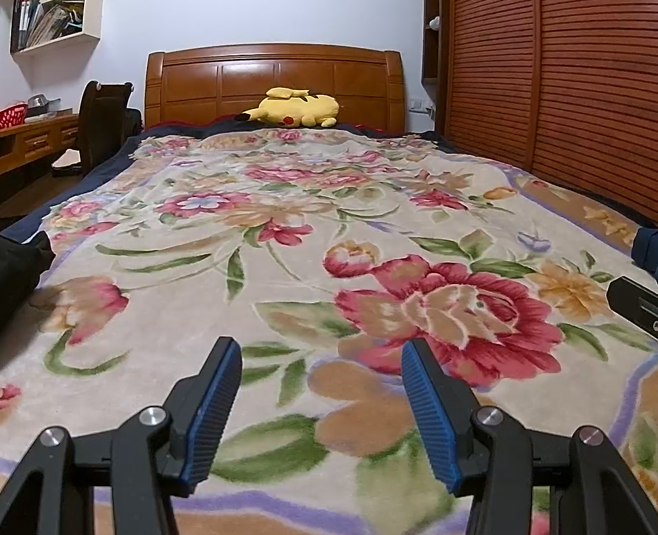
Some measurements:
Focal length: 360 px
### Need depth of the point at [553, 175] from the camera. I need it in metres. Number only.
0.973

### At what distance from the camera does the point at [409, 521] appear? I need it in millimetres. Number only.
177

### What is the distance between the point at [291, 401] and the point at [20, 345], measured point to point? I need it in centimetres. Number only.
31.1

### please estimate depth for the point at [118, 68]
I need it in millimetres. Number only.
1585

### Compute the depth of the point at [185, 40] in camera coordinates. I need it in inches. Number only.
63.2

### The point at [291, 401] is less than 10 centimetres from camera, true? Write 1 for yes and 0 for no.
0

